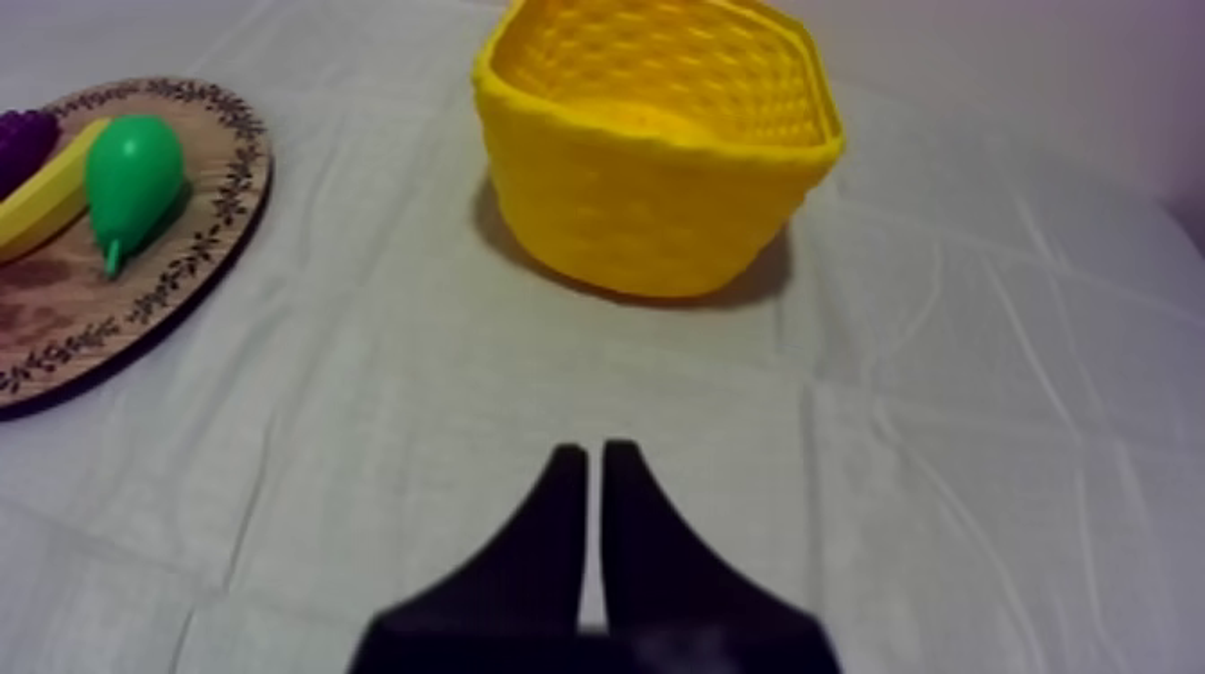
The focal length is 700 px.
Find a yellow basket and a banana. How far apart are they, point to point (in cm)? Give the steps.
Yellow basket: pixel (633, 190), depth ≈ 30.2 cm
Banana: pixel (40, 208), depth ≈ 29.9 cm
Difference in the image plane ≈ 34.7 cm
Depth difference = 30.2 − 29.9 = 0.3 cm
Distance = √(difference in the image plane² + depth difference²) = √(34.7² + 0.3²) = 34.7 cm
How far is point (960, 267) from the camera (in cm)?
44.8
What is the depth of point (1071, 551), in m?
0.308
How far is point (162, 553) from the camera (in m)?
0.228
